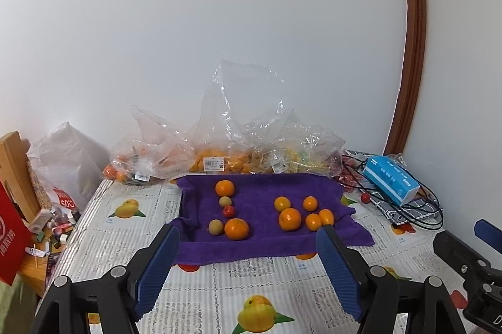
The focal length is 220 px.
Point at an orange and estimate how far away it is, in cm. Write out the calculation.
Pixel: (290, 217)
Edge pixels: (278, 219), (301, 219)
Size in the image = 301 - 278 = 23 px
Physical size ~ 4.3 cm
Distance from the camera = focal length * physical size / size in the image = 220 * 4.3 / 23 = 41.1 cm
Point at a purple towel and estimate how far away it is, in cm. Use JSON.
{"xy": [256, 191], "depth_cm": 50.7}
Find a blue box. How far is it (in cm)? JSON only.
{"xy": [391, 178], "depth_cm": 47.7}
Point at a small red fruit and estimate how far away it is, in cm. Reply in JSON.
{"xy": [228, 212], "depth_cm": 41.7}
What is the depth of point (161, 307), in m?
0.250
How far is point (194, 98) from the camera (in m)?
0.567
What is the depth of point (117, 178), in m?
0.483
